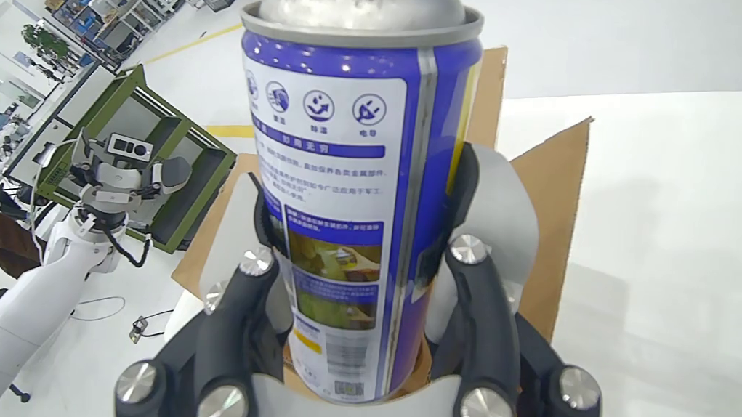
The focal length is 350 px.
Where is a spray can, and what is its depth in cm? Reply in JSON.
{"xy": [363, 51], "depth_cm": 6.9}
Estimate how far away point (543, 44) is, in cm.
143.1
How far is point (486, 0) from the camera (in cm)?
180.6
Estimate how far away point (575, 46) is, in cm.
133.6
